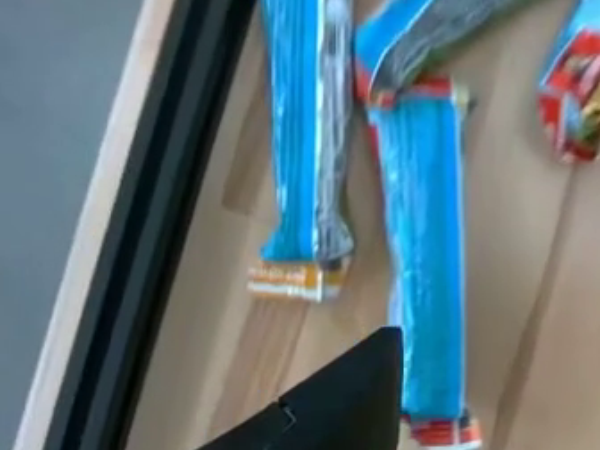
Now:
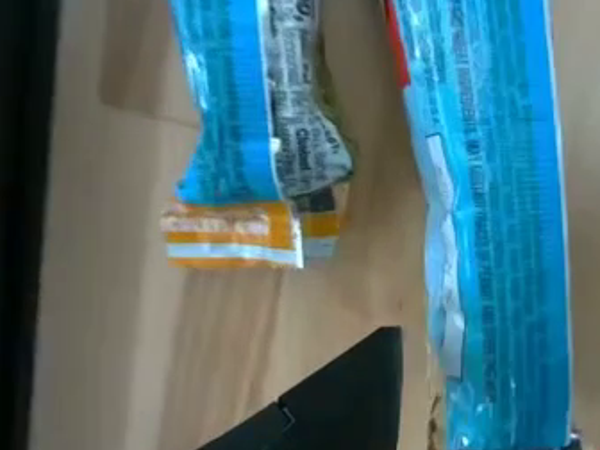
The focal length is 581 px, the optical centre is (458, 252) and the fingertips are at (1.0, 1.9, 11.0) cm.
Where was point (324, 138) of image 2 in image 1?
[340, 231]
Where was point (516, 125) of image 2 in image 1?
[437, 231]
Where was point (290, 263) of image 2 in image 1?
[314, 298]
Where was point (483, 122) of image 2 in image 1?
[420, 228]
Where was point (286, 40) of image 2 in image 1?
[327, 182]
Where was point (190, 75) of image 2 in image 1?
[277, 195]
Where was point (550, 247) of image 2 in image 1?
[454, 293]
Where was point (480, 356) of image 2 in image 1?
[412, 350]
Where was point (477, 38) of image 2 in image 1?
[420, 188]
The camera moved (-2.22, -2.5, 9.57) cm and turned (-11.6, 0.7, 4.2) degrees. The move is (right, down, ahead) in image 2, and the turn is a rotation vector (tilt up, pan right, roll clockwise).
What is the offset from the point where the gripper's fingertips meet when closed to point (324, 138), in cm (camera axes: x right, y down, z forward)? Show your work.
Match in image 1: (340, 231)
Lens distortion: small
Corrected for the turn = (340, 231) rotated by (11.6, -0.7, -4.2) degrees = (324, 120)
Parallax in y = 120 - 138 = -18 px
Pixels from centre = 120 - 252 = -132 px
Depth = (focal length * move down - pixels from centre * move ahead) / parallax = (581 * (-2.5) - (-132) * 9.57) / (-18) = (-1452.5 - (-1263.24)) / (-18) = -189.26 / (-18) = 10.5 cm
Right of the camera = (x - centre x) * depth / focal length = (324 - 458) * 10.5 / 581 = -2.4 cm
Down from the camera = (y - centre y) * depth / focal length = (138 - 252) * 10.5 / 581 = -2.1 cm
From the fingertips = (right, down, depth) - fingertips = (-2.4, -2.1, 10.5) - (1.0, 1.9, 11.0) = (-3.4, -4.0, -0.5) cm
Would the fingertips close on that exact spot? no
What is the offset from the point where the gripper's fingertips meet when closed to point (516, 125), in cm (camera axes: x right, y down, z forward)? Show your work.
Match in image 1: (437, 231)
Lens distortion: small
Corrected for the turn = (437, 231) rotated by (11.6, -0.7, -4.2) degrees = (423, 113)
Parallax in x = 423 - 516 = -93 px
Pixels from centre = 423 - 458 = -35 px
Depth = (focal length * move right - pixels from centre * move ahead) / parallax = (581 * (-2.22) - (-35) * 9.57) / (-93) = (-1289.82 - (-334.95)) / (-93) = -954.87 / (-93) = 10.3 cm
Right of the camera = (x - centre x) * depth / focal length = (516 - 458) * 10.3 / 581 = 1.0 cm
Down from the camera = (y - centre y) * depth / focal length = (125 - 252) * 10.3 / 581 = -2.3 cm
From the fingertips = (right, down, depth) - fingertips = (1.0, -2.3, 10.3) - (1.0, 1.9, 11.0) = (0.0, -4.2, -0.7) cm
Would the fingertips close on that exact spot? no
